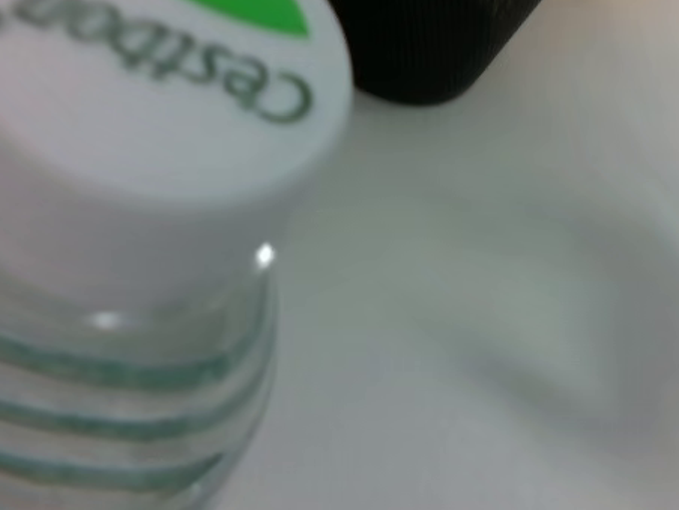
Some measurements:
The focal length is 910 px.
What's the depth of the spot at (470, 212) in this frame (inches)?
12.1 inches
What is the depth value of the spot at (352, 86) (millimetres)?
317 millimetres
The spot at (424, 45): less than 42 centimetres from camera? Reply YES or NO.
YES
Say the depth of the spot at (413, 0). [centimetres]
28.5 centimetres
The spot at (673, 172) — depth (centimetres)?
35.7 centimetres
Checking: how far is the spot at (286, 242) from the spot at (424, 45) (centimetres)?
8.2 centimetres
